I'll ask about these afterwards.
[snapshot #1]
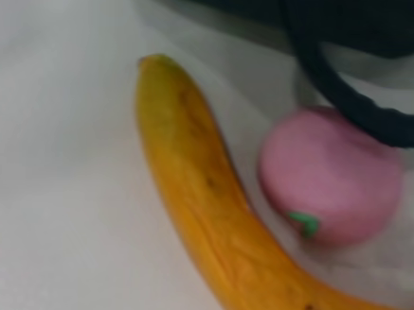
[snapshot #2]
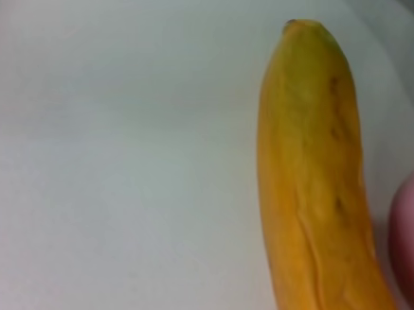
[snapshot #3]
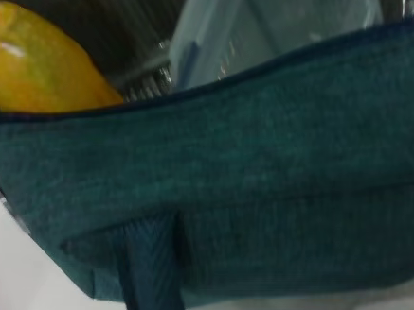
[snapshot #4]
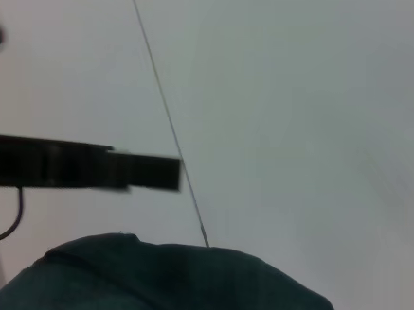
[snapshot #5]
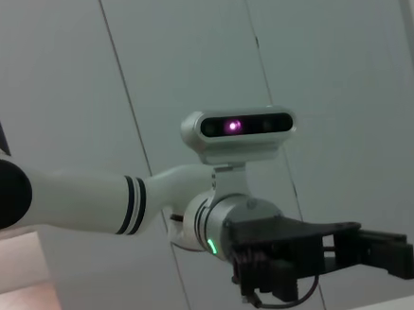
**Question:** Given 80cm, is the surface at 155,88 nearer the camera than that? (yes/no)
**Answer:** No.

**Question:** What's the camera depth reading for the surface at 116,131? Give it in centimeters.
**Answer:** 137.3cm.

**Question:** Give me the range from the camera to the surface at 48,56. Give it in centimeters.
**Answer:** 134.7cm.

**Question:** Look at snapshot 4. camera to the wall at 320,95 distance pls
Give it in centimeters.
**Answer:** 53.9cm.

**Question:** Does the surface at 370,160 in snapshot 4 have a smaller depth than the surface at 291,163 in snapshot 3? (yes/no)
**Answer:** No.

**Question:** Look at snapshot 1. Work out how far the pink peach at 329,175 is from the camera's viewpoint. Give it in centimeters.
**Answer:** 28.2cm.

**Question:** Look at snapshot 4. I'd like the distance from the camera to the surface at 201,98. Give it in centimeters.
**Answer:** 66.0cm.

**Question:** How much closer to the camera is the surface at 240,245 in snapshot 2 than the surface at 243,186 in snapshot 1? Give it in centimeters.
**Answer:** 7.3cm.

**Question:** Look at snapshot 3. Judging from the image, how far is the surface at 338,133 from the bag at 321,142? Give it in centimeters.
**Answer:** 0.6cm.

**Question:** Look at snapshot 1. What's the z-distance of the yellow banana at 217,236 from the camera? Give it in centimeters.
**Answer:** 28.4cm.

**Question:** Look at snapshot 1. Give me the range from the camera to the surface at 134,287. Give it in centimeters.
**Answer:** 30.4cm.

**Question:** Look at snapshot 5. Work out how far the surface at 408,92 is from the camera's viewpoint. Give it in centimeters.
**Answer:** 126.3cm.

